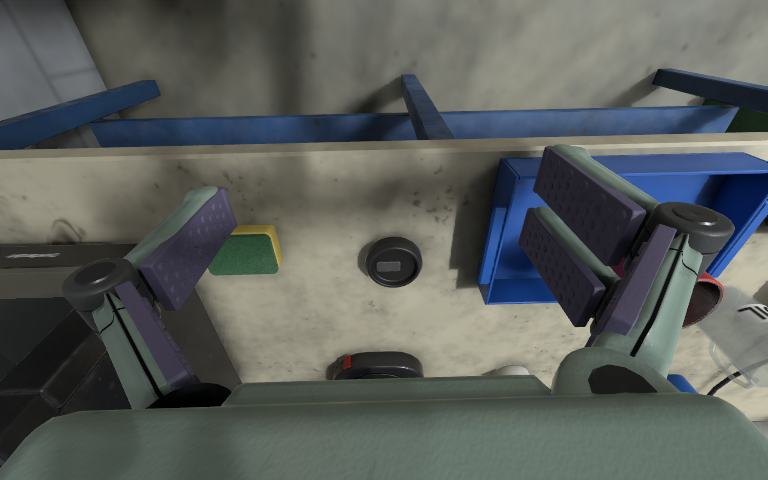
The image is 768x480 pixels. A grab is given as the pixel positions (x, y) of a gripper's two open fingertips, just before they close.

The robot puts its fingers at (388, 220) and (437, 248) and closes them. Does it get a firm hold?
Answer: No

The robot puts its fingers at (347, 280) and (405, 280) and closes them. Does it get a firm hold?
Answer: No

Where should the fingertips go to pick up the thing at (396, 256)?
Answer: [[362, 258], [424, 253]]

